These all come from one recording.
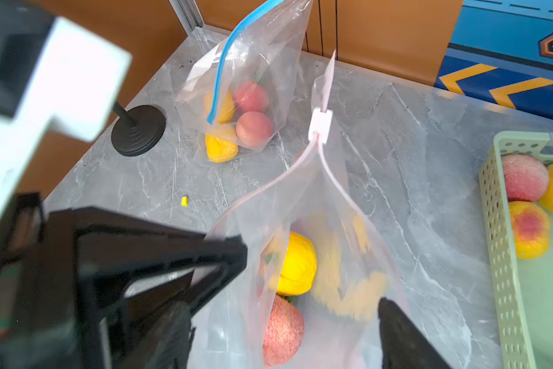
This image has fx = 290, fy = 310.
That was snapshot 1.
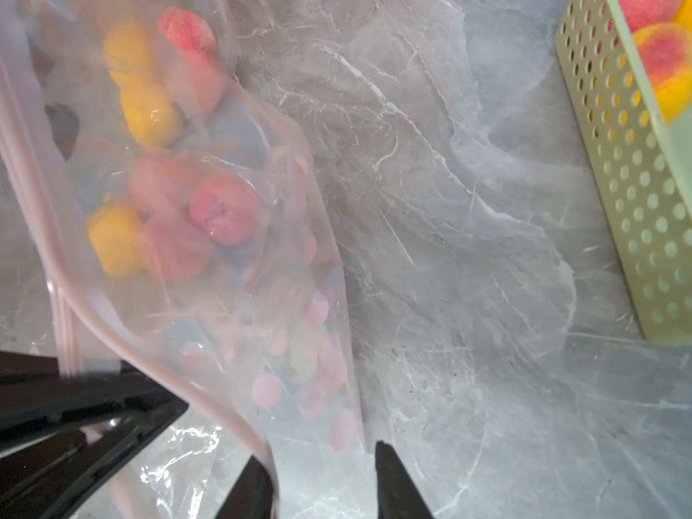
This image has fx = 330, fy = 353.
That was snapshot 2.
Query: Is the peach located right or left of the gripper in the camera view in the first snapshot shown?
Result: Right
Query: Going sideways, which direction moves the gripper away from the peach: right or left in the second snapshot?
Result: Left
